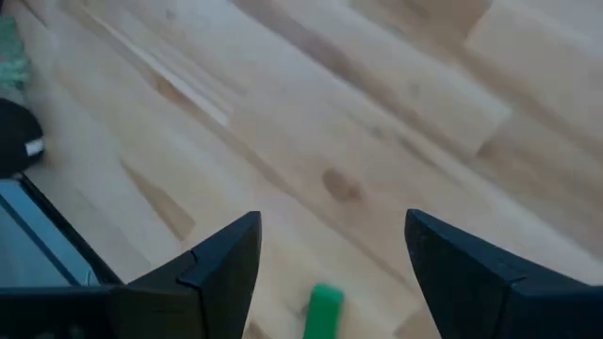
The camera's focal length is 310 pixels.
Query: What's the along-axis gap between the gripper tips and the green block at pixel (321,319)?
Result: 8.7 centimetres
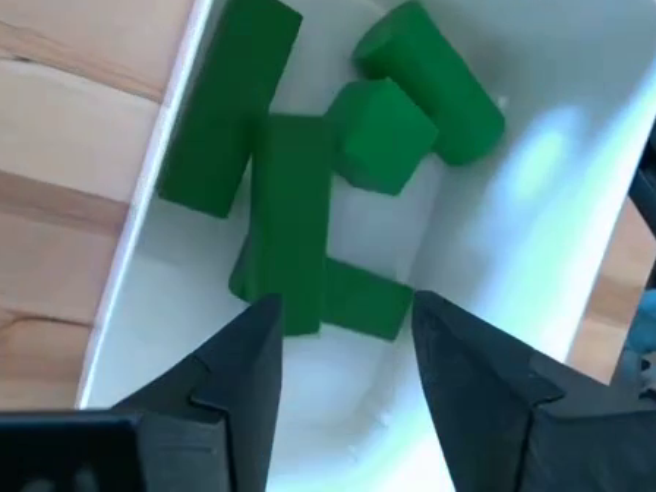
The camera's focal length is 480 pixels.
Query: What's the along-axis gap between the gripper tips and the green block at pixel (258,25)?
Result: 7.3 centimetres
